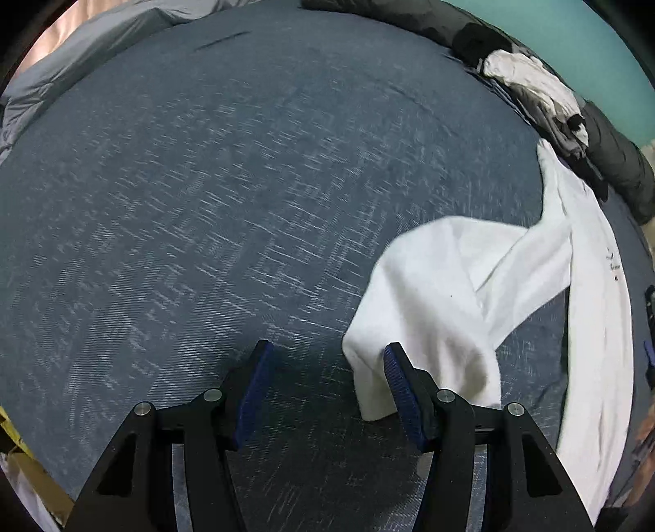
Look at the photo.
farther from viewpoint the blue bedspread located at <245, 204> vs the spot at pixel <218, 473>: The blue bedspread located at <245, 204>
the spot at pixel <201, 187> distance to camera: 13.0 cm
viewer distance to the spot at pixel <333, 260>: 13.4 cm
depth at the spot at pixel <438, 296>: 12.2 cm
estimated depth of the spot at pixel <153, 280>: 10.9 cm
